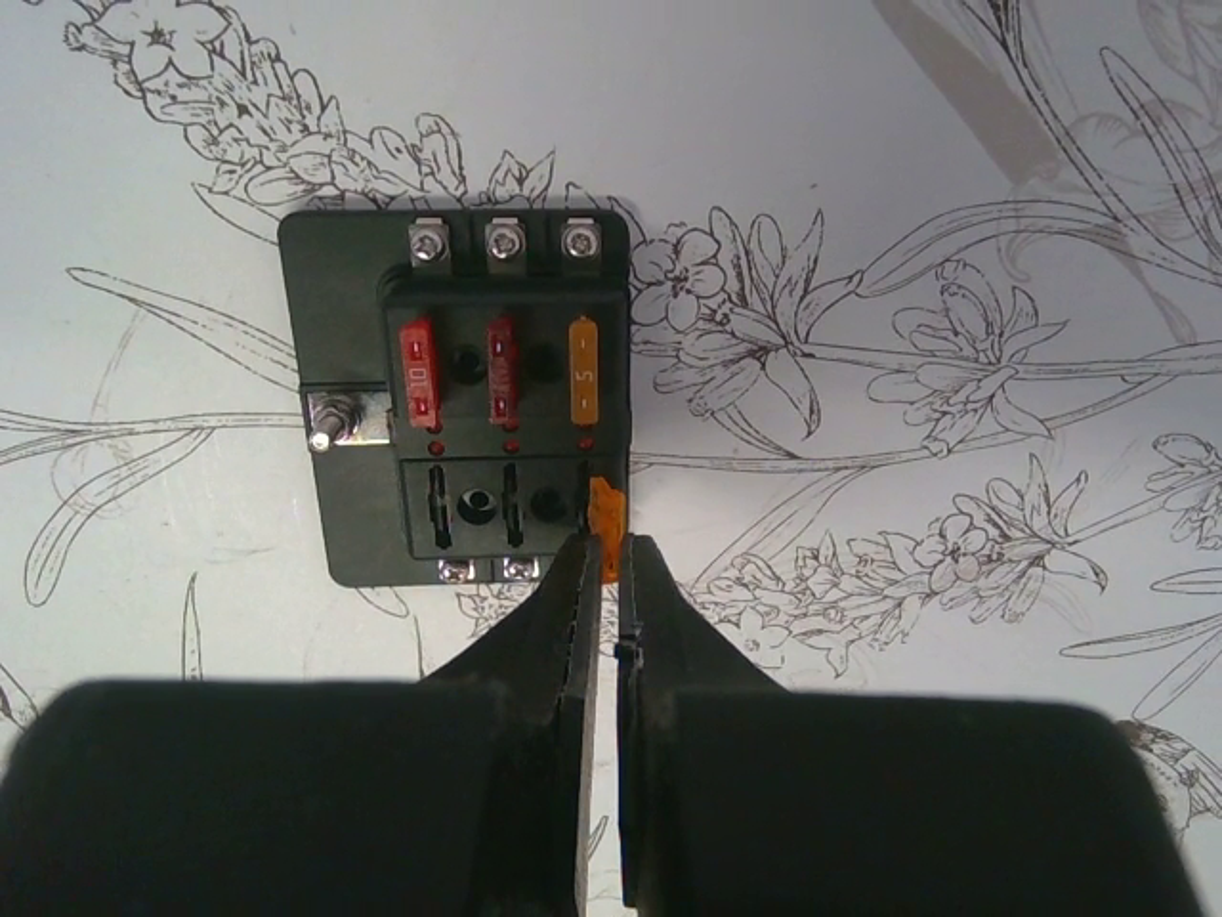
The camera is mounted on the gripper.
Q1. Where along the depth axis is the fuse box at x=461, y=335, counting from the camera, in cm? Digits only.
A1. 14.7

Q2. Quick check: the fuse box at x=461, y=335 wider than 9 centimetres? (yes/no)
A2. No.

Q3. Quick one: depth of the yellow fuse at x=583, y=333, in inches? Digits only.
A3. 5.6

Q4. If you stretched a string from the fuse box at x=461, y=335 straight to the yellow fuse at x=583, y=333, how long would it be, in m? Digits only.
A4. 0.024

